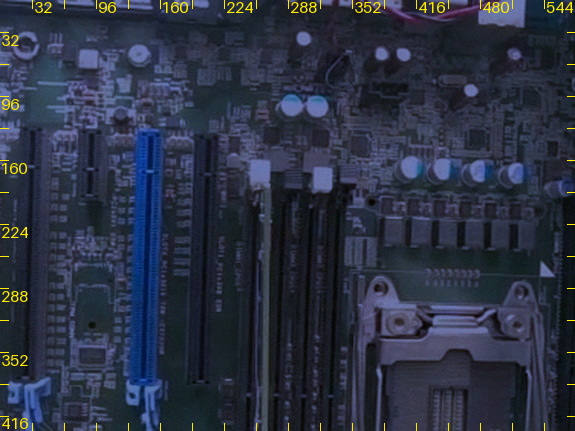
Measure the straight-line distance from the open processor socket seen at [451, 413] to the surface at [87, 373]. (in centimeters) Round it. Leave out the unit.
14
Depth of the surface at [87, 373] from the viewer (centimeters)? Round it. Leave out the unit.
21
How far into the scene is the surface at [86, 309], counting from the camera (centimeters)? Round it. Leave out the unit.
21
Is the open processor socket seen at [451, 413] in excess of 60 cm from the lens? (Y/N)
N
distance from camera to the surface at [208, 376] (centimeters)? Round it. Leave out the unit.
21
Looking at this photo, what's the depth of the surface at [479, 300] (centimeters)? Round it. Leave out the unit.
24
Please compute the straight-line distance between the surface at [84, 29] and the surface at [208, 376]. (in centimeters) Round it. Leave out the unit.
13
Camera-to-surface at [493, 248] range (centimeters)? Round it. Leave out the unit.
23
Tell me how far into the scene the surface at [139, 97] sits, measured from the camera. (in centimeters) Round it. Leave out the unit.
22
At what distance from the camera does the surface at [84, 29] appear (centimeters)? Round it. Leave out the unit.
22
